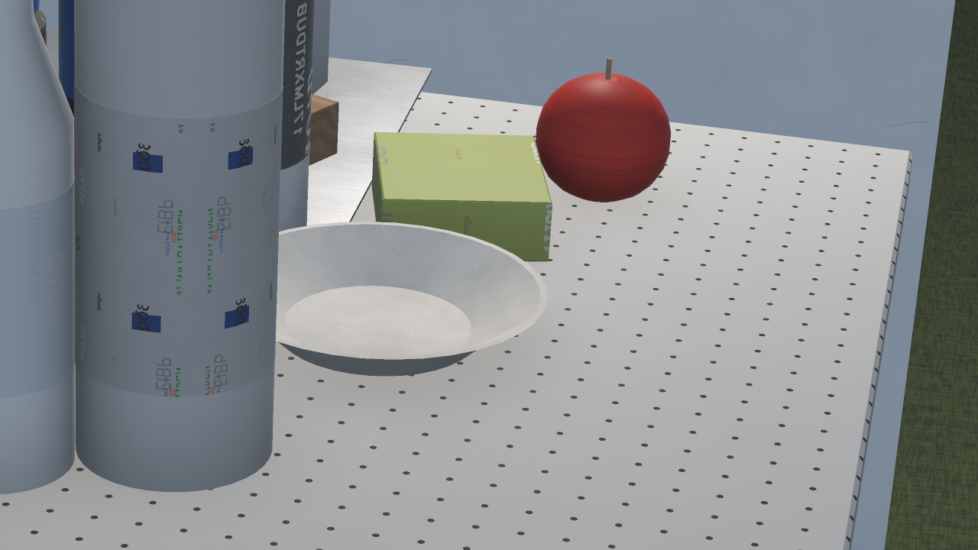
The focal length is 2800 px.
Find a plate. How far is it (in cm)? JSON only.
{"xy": [398, 296], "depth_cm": 121.5}
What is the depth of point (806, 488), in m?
1.085
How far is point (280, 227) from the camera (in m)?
1.258
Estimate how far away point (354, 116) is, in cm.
142.7
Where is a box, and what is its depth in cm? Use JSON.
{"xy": [465, 187], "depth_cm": 127.3}
